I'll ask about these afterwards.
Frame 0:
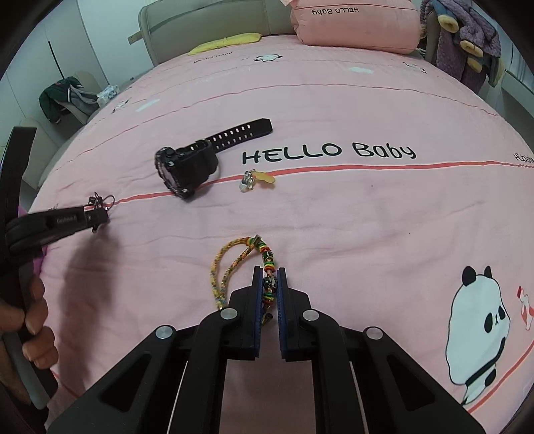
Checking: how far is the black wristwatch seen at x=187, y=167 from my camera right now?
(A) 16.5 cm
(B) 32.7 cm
(A) 16.5 cm
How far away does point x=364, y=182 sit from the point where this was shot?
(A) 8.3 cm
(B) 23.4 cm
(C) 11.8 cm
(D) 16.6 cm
(D) 16.6 cm
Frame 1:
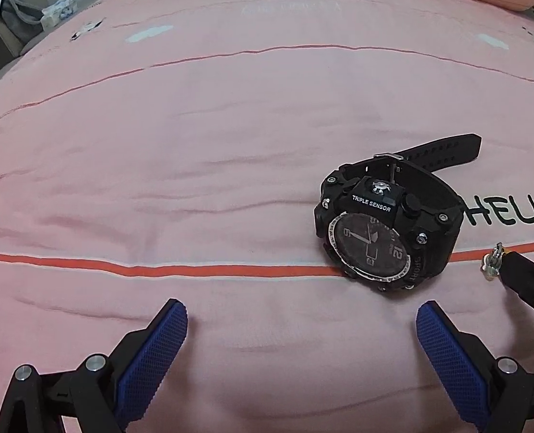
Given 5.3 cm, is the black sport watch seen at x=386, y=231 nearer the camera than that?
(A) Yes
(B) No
(B) No
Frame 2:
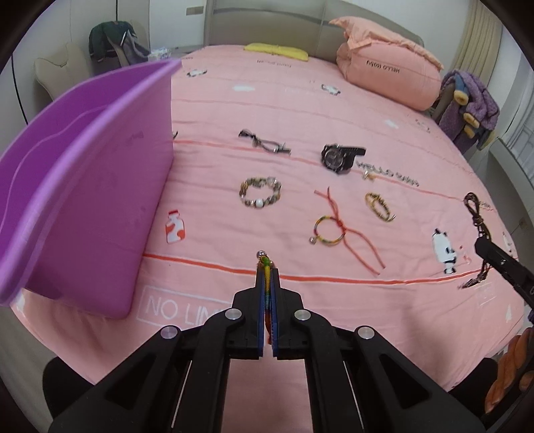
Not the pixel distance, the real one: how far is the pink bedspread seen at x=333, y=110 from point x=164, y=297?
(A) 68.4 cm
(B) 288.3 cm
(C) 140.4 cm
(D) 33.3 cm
(A) 68.4 cm
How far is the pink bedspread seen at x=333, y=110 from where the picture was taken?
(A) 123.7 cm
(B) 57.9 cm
(B) 57.9 cm
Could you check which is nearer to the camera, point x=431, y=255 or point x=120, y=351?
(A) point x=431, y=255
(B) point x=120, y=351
(B) point x=120, y=351
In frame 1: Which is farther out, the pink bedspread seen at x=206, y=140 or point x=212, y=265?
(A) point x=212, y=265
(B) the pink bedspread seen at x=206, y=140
(B) the pink bedspread seen at x=206, y=140
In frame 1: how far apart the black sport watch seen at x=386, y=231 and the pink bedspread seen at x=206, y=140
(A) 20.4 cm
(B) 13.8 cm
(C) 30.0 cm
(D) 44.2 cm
(B) 13.8 cm
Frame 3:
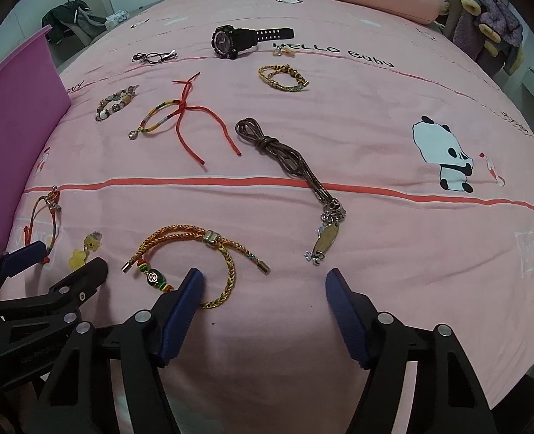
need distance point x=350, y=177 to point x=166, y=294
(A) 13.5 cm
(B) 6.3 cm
(A) 13.5 cm
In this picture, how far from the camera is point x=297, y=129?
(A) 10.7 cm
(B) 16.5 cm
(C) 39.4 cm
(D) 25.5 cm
(B) 16.5 cm
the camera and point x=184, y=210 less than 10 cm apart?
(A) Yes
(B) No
(B) No
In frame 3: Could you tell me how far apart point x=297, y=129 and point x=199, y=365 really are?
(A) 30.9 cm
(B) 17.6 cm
(B) 17.6 cm
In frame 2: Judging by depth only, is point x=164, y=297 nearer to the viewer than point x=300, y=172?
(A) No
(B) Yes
(B) Yes
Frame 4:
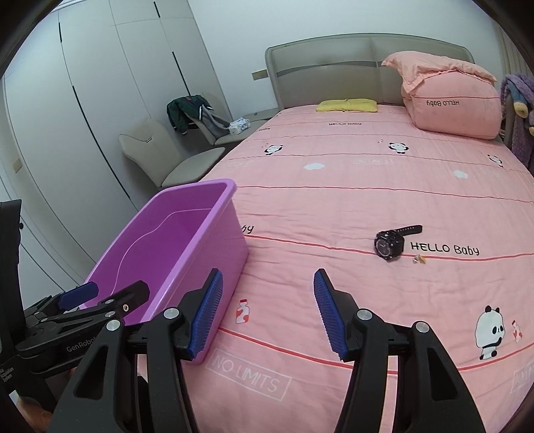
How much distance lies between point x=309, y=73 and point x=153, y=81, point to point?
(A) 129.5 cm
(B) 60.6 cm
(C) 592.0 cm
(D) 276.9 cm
(A) 129.5 cm
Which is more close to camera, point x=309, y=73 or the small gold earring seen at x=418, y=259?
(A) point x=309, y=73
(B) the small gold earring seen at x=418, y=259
(B) the small gold earring seen at x=418, y=259
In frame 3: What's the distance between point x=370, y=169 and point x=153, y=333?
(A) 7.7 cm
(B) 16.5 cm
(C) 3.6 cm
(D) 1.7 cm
(B) 16.5 cm
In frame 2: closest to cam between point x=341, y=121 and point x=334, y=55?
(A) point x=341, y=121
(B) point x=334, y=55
(A) point x=341, y=121
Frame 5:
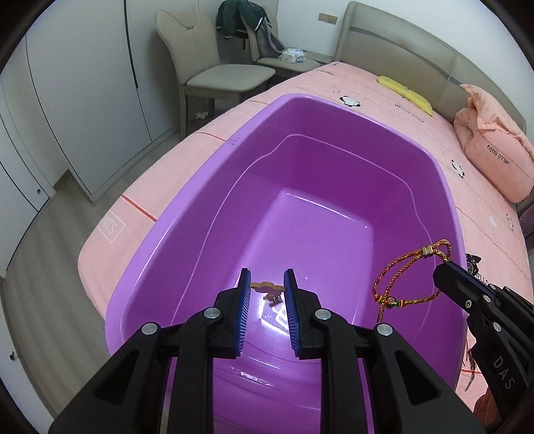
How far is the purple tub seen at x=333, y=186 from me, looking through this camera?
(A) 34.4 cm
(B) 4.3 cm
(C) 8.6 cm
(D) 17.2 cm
(A) 34.4 cm
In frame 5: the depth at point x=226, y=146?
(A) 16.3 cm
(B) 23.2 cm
(A) 16.3 cm
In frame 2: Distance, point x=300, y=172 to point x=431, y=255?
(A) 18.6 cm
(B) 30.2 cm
(B) 30.2 cm
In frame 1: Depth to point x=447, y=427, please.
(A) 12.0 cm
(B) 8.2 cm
(B) 8.2 cm
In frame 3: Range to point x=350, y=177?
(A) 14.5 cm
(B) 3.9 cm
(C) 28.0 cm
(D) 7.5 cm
(A) 14.5 cm
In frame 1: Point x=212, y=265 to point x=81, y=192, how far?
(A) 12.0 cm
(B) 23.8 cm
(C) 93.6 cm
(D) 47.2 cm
(A) 12.0 cm
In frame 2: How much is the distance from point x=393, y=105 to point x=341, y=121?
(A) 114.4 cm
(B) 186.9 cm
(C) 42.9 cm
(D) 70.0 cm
(D) 70.0 cm
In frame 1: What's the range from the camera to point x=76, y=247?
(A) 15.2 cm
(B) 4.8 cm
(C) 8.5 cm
(A) 15.2 cm
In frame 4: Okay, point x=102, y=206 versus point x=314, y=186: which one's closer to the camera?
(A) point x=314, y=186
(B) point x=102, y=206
(A) point x=314, y=186
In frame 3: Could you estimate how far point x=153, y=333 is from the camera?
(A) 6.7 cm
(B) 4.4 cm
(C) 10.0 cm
(A) 6.7 cm
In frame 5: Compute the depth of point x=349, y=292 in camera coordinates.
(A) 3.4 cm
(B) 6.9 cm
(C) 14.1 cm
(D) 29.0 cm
(D) 29.0 cm
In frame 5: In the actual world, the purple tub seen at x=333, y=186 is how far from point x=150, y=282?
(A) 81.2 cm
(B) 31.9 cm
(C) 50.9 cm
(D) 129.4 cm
(B) 31.9 cm
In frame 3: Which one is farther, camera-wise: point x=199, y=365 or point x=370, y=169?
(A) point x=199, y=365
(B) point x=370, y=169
(B) point x=370, y=169
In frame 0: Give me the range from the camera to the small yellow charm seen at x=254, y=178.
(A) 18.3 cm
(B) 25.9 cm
(A) 18.3 cm
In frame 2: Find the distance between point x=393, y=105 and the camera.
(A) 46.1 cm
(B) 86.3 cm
(B) 86.3 cm
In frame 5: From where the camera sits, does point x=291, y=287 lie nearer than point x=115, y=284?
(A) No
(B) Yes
(B) Yes
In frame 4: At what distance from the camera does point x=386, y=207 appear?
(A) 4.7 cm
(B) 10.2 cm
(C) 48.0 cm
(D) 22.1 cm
(C) 48.0 cm
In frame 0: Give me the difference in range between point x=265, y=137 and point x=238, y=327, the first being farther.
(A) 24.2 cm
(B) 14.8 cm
(B) 14.8 cm
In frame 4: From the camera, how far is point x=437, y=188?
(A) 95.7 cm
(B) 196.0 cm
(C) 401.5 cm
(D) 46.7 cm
(D) 46.7 cm
